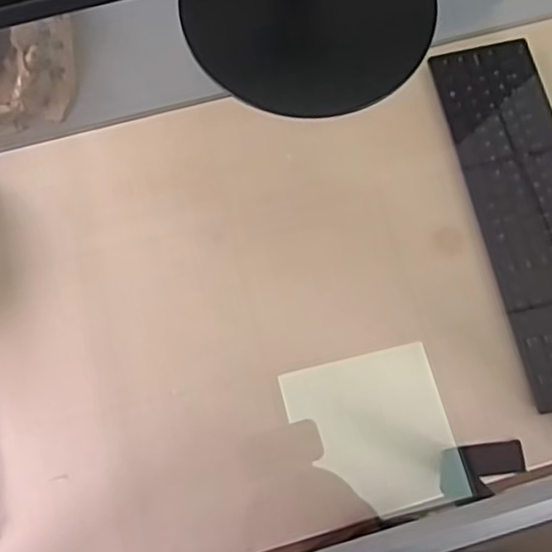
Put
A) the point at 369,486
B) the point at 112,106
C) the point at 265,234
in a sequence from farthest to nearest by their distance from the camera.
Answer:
the point at 112,106, the point at 265,234, the point at 369,486

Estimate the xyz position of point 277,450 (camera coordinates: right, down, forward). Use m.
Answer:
(0.001, 0.190, 0.730)

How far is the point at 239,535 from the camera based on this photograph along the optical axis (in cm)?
69.7

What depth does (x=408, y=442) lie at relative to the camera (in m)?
0.693

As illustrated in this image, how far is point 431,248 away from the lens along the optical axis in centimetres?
76.8

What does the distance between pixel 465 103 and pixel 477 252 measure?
0.186 metres

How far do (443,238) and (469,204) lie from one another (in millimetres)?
51

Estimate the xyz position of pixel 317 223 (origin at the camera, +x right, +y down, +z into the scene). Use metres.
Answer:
(0.049, -0.065, 0.781)

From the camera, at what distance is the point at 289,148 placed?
30.58 inches

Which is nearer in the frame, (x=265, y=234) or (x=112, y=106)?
(x=265, y=234)

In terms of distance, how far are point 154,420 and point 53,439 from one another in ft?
0.352

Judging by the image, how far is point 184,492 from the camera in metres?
0.703

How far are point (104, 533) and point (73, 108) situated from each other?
1107 mm

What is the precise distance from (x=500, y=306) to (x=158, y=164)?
42.3cm

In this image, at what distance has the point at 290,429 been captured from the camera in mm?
736

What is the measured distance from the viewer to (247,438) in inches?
28.81

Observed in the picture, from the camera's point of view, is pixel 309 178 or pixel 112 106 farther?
pixel 112 106

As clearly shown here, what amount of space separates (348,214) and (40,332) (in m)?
0.382

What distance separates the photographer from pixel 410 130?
0.794 m

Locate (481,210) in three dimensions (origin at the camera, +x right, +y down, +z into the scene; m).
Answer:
(0.238, -0.077, 0.759)

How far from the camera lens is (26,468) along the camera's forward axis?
68.6 cm

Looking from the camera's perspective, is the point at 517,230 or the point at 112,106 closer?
the point at 517,230

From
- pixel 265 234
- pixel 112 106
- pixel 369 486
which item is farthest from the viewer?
pixel 112 106
